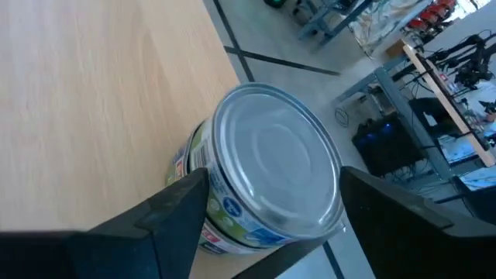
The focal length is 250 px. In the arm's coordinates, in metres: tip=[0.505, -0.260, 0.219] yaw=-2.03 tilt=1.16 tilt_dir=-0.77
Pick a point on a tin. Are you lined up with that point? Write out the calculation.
Tin: at (263, 186)
Going straight down, the gripper lands at: (274, 183)
Error right in the image ~ -0.005 m
Error up in the image ~ -0.003 m
Image right, in the arm's axes = (cos(yaw), sin(yaw)) = (cos(-2.03), sin(-2.03)) = (-0.443, -0.896)
Image up, in the arm's axes = (-sin(yaw), cos(yaw)) = (0.896, -0.443)
Move = error right * image right + error up * image up = -0.005 * (-0.443, -0.896) + (-0.003) * (0.896, -0.443) = (0.000, 0.006) m
Target = tip + move = (0.505, -0.260) + (0.000, 0.006) = (0.505, -0.254) m
Distance to move = sqrt(0.000**2 + 0.006**2) = 0.006 m
Lined up (within 0.02 m)? 0.006 < 0.02, so yes
